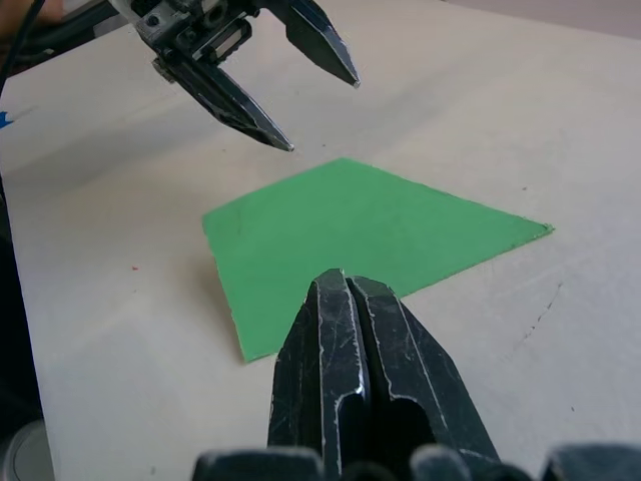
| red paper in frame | No |
| pixel of the paper | <351, 235> |
